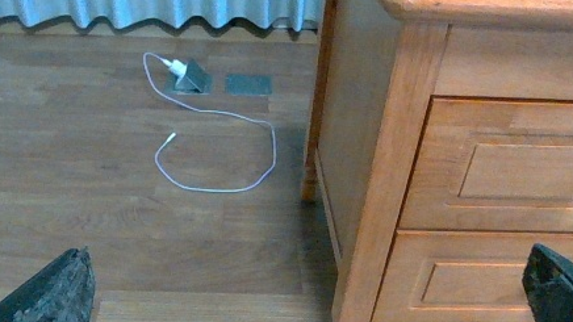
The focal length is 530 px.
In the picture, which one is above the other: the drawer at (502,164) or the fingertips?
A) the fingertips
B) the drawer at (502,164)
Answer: B) the drawer at (502,164)
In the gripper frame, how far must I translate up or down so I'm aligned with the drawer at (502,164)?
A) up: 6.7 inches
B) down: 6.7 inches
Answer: B) down: 6.7 inches
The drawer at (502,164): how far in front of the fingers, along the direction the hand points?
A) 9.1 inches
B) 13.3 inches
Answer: B) 13.3 inches
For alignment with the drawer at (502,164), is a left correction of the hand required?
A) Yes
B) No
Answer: B) No
